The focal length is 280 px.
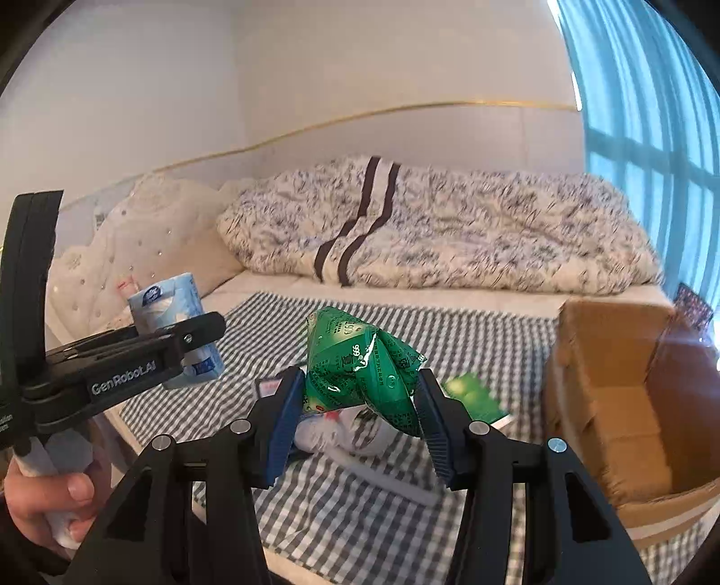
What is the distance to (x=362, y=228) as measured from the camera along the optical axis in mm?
950

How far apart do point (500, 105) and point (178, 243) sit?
176.3 cm

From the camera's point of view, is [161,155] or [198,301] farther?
[161,155]

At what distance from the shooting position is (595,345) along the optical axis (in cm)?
27.7

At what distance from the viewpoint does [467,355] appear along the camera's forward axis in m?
0.46

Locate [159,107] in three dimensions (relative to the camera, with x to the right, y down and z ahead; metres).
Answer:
(-1.179, -1.151, 1.007)

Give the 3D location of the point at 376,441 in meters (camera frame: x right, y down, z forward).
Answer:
(0.023, 0.186, 0.340)

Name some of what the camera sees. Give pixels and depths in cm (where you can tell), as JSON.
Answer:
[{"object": "green booklet", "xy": [476, 396], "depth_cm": 29.1}, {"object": "crumpled green medicine packet", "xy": [360, 365], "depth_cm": 11.8}, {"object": "white tube", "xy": [347, 432]}, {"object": "small dark card", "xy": [270, 387]}, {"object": "tissue pack", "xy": [167, 306], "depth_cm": 14.6}, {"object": "open cardboard box", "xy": [629, 414]}]

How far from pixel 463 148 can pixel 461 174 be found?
0.33 meters

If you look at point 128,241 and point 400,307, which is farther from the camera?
point 128,241

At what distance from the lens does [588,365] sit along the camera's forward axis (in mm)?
292

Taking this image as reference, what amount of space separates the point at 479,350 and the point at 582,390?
0.29 metres

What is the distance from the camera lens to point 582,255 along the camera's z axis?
1.749 ft

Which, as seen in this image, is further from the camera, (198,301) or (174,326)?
(198,301)

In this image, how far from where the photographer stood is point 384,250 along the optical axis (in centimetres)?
80.3

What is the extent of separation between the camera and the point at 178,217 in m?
1.21

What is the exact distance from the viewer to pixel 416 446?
0.33 m

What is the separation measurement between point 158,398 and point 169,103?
1699 millimetres
